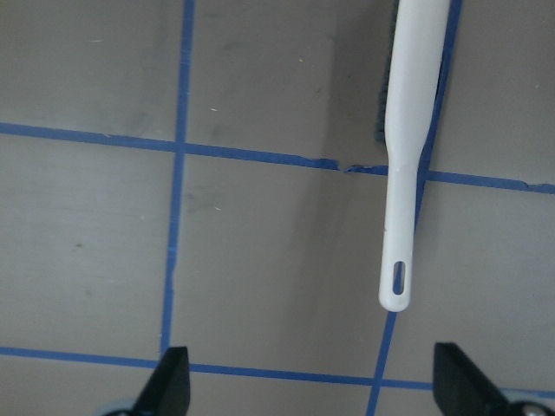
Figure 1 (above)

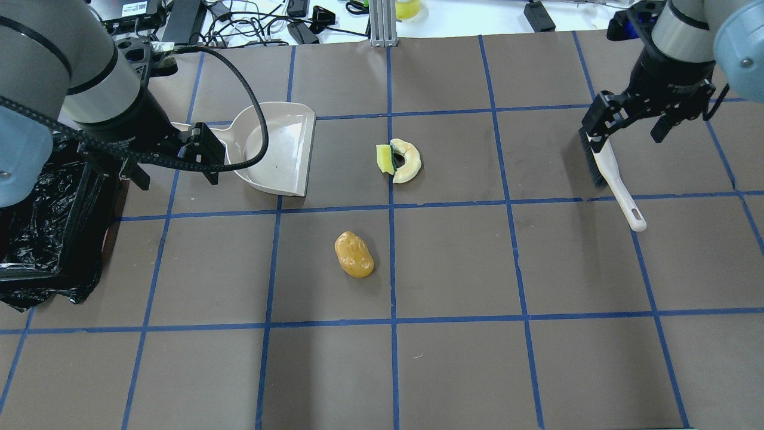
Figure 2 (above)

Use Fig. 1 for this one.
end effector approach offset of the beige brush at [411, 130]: 19.0 centimeters
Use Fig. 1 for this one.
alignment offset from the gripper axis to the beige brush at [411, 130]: right by 9.7 centimeters; up by 10.5 centimeters
